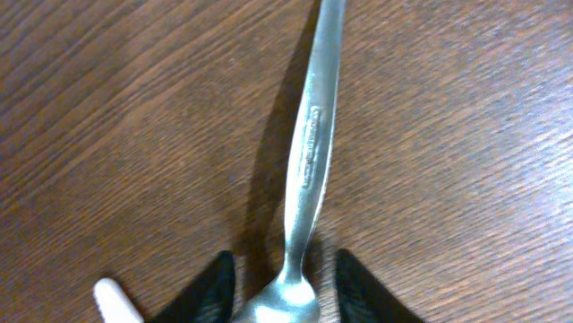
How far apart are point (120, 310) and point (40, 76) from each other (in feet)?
0.313

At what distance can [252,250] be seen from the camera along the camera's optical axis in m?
0.104

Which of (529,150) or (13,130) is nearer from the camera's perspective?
(529,150)

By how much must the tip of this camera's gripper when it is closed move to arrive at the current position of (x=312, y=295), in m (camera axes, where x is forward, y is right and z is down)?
(0.003, 0.009, 0.011)

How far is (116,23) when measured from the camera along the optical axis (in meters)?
0.100

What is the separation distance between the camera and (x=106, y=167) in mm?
109

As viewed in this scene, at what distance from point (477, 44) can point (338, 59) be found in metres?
0.039

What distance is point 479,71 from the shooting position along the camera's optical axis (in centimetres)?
8.3

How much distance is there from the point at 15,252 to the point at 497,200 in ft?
0.604

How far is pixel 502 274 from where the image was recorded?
9.0 cm

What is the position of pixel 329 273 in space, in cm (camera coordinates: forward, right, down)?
(10.0, 1.4, 3.8)

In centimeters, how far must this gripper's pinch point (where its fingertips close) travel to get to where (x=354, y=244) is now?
2.4

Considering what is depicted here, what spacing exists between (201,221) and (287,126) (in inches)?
1.83

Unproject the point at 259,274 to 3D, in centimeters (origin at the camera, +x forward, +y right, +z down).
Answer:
(10.4, -1.0, 4.1)

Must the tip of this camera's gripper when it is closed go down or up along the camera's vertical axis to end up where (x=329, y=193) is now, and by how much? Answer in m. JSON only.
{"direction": "up", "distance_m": 0.023}

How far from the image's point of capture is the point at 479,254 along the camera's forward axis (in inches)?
3.56

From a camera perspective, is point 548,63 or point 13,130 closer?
point 548,63

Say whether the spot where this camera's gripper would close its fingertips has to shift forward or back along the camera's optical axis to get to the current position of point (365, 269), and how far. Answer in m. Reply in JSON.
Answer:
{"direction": "back", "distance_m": 0.018}

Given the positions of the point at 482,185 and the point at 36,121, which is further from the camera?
the point at 36,121

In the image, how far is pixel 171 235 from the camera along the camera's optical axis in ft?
0.355

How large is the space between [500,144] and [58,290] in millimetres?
174

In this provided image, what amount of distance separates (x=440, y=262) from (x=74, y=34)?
0.486 feet

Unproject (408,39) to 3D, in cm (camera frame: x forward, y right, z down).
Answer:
(8.5, 3.6, -3.6)

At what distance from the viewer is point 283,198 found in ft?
0.324

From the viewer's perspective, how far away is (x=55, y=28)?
104 millimetres
